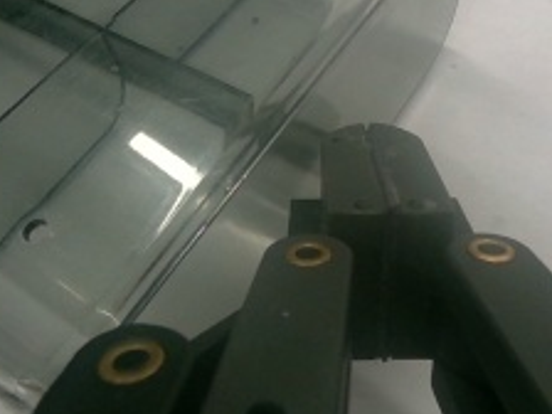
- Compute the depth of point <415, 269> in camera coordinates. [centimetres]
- It's 7.7 cm away.
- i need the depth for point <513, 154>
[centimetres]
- Maybe 12.3 cm.
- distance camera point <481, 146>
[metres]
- Somewhere near 0.125 m.
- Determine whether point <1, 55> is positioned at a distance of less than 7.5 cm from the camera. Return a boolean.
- false
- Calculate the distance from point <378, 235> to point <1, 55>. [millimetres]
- Estimated: 137 mm.
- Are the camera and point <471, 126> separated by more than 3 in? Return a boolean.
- true
